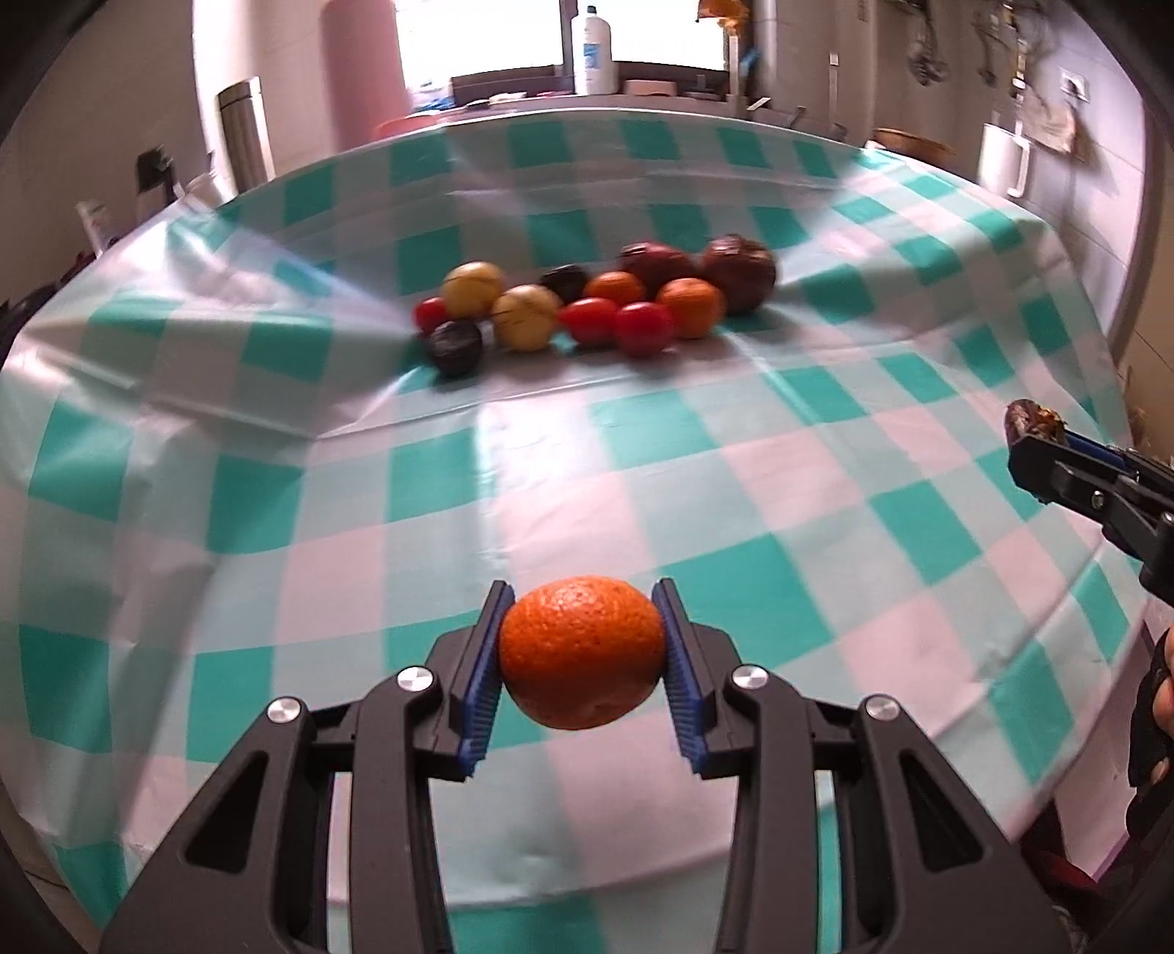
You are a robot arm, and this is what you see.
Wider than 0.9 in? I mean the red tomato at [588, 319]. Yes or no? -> yes
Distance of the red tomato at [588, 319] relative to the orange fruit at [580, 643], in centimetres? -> 23.9 cm
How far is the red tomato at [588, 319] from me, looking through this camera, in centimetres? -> 28.1 cm
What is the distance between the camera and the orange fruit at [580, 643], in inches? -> 3.4 in
